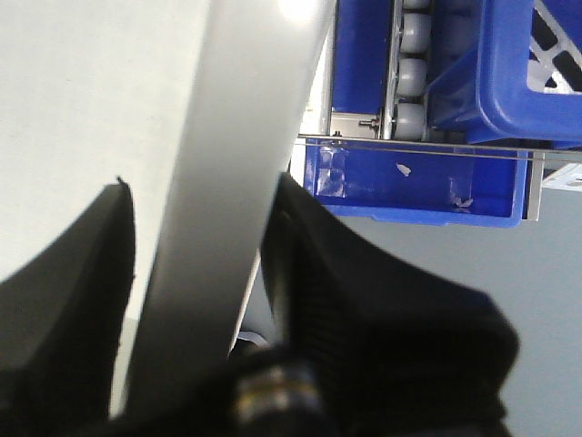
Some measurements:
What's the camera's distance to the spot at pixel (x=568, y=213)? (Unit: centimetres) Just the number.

101.4

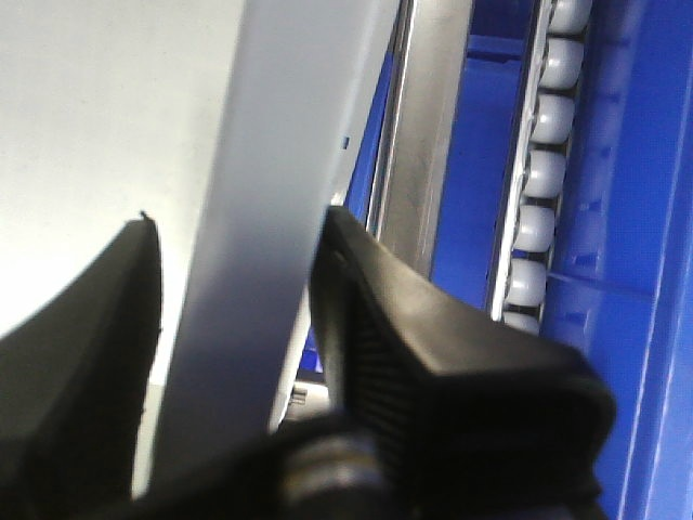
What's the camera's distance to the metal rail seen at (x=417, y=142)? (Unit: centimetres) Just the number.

29.1

